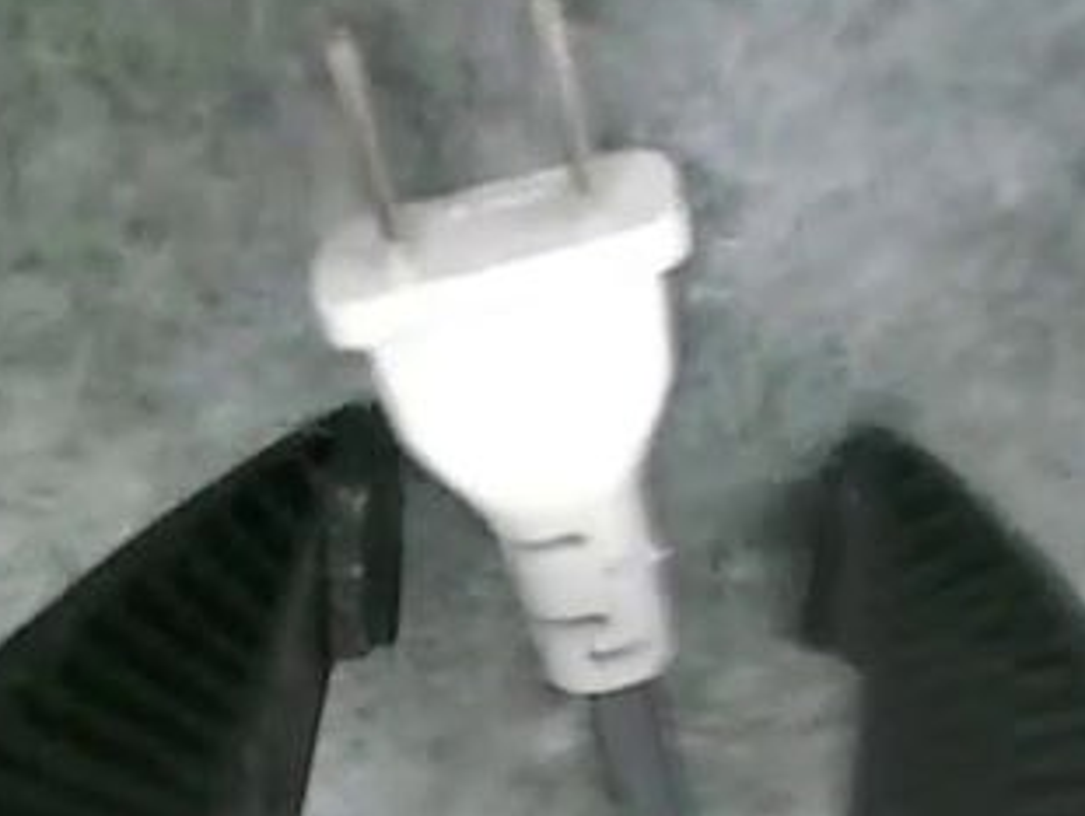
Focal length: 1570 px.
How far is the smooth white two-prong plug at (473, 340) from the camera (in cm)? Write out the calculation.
Real size ≈ 2.5 cm
Opposite edges: (328, 334), (670, 349)
Size in the image = sqrt((670 - 328)^2 + (349 - 334)^2) = 342 px
Distance from the camera = focal length * real size / size in the image = 1570 * 2.5 / 342 = 11.5 cm
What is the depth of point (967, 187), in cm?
11.5
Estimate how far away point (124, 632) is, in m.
0.102
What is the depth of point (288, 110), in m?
0.111
